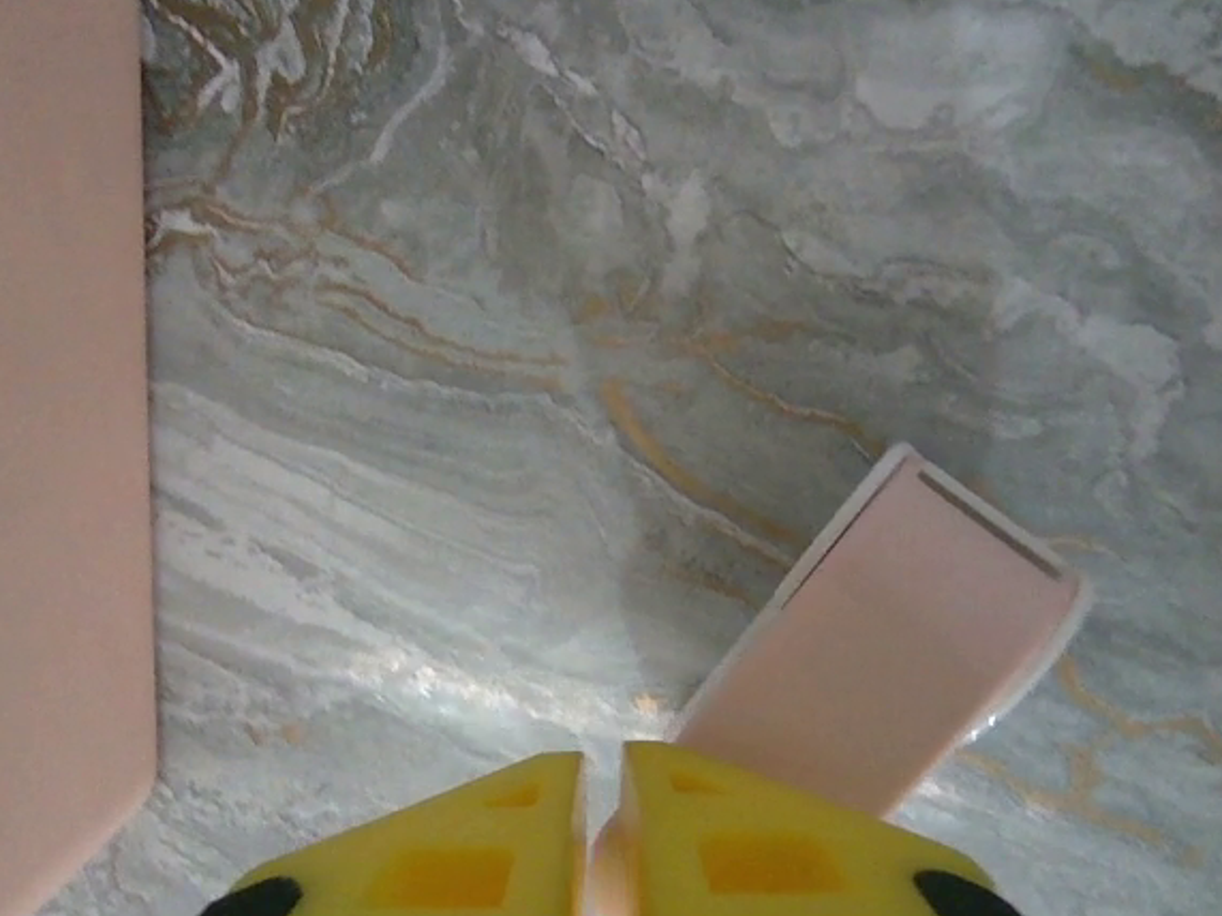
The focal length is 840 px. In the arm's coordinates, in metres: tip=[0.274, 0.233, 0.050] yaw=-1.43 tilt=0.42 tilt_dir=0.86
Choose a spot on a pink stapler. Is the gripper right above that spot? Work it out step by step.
Pink stapler: at (884, 640)
Spot straight below the gripper: (674, 668)
Offset right in the image ≈ 0.029 m
Offset up in the image ≈ 0.017 m
Image right, in the arm's axes = (cos(yaw), sin(yaw)) = (cos(-1.43), sin(-1.43)) = (0.140, -0.990)
Image up, in the arm's axes = (-sin(yaw), cos(yaw)) = (0.990, 0.140)
Move = offset right · image right + offset up · image up = 0.029 · (0.140, -0.990) + 0.017 · (0.990, 0.140) = (0.021, -0.026) m
Target = tip + move = (0.274, 0.233) + (0.021, -0.026) = (0.295, 0.207) m
Length of the move = √(0.021² + (-0.026)²) = 0.033 m
Lined up (within 0.02 m)? 0.033 ≥ 0.02, so no
